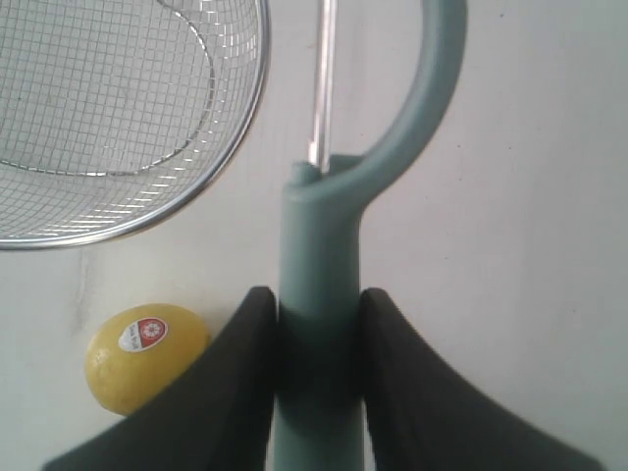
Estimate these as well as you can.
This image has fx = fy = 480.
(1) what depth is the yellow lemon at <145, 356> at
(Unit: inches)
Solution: 9.1 in
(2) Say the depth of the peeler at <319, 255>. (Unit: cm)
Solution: 10.7 cm
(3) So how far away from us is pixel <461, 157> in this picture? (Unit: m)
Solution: 0.270 m
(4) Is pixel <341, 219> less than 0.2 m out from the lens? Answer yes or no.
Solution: yes
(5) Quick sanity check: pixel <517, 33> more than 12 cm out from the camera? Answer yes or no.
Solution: yes
